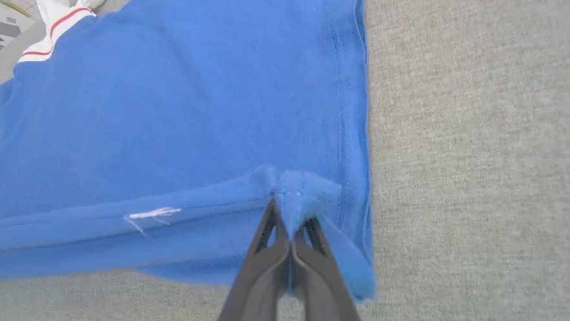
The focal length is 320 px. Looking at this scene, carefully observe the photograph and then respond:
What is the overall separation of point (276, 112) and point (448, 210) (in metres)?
0.11

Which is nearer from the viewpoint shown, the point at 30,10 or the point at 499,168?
the point at 499,168

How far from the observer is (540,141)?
5.46 inches

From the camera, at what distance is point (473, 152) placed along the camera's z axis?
0.15 m

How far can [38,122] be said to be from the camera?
1.096 feet

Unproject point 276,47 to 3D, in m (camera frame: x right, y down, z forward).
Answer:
(-0.005, -0.075, 0.216)

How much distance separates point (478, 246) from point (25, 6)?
148.4cm

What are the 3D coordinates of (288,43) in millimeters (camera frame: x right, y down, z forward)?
(2, -77, 212)

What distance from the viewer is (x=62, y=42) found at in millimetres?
352

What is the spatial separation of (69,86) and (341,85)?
0.29 meters

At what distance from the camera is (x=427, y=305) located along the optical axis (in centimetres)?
14.2

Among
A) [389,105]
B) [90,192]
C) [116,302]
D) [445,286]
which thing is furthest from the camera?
[90,192]

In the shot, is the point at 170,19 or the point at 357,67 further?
the point at 170,19

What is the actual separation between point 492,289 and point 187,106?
0.705 ft

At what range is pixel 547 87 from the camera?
14.3 centimetres

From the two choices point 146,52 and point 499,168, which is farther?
point 146,52

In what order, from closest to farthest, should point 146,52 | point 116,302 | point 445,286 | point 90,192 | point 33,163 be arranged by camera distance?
point 445,286 < point 116,302 < point 90,192 < point 146,52 < point 33,163

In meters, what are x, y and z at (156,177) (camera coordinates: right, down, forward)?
(-0.094, 0.013, 0.231)

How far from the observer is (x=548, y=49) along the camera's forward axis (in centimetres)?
14.7

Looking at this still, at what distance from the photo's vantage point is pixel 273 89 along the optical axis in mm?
206

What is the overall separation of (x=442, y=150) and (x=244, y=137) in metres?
0.12

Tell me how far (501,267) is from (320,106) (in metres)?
0.12

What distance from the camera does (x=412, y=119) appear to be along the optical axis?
0.16m
